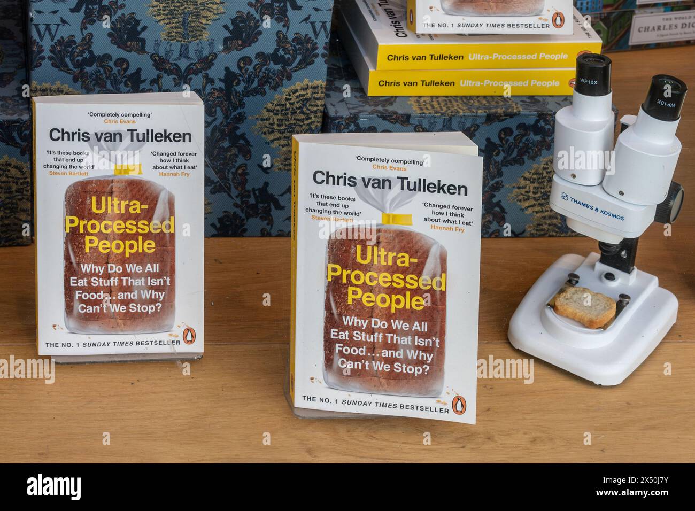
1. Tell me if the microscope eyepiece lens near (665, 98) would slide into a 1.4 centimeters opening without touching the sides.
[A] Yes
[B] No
B
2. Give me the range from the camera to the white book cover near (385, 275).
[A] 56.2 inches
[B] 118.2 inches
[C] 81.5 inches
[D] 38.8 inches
D
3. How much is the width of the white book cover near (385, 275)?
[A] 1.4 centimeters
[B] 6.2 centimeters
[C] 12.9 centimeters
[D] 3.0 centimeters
C
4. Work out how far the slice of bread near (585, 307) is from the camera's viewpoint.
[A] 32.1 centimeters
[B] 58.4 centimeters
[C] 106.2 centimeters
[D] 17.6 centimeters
C
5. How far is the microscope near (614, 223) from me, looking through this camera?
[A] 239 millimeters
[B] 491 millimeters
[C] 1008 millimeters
C
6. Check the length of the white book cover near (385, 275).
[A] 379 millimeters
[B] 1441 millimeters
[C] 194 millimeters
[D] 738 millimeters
C
